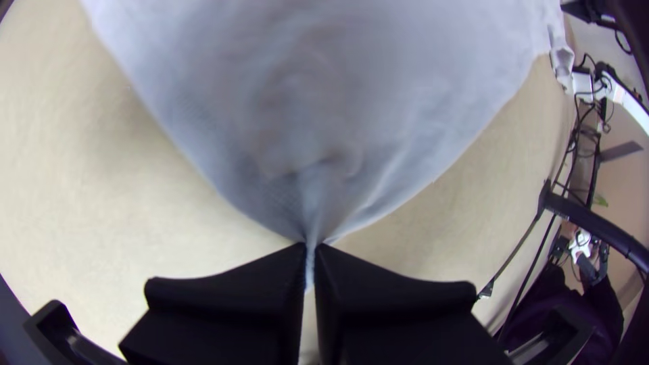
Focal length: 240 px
(1) The t-shirt located at (405, 80) and the surface at (111, 217): distance?
Solution: 168 millimeters
(2) The t-shirt located at (405, 80) is how far from the camera?
Solution: 108 millimeters
(3) How far away from the viewer does the surface at (172, 128) sit?
Solution: 85 millimeters
(4) Which one is more in the foreground, the surface at (487, 195) or the surface at (391, 167)?
Solution: the surface at (391, 167)
